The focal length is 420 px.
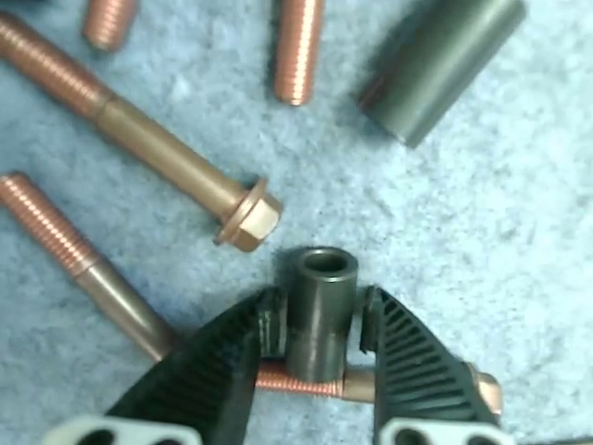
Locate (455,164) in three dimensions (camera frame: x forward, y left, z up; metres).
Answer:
(0.106, -0.038, 0.015)

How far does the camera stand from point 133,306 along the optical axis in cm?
11.3

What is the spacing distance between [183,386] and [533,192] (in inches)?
3.81

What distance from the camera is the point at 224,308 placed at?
0.401ft

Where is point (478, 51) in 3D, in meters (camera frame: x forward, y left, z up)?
(0.082, -0.033, 0.034)

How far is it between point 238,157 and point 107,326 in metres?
0.07

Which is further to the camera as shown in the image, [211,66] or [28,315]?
[28,315]

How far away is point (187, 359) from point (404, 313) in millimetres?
54

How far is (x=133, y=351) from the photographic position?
127 millimetres

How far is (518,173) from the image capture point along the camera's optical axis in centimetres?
10.7

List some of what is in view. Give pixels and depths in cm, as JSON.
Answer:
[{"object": "sleeve", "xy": [321, 311], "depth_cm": 10.3}]

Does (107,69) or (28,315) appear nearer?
(107,69)

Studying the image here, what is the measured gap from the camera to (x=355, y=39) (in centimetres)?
9.4

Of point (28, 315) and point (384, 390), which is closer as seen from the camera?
point (384, 390)

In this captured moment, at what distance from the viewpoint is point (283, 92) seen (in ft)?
0.30

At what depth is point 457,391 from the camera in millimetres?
85

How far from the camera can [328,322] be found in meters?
0.10

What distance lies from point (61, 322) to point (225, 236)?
6.4 cm
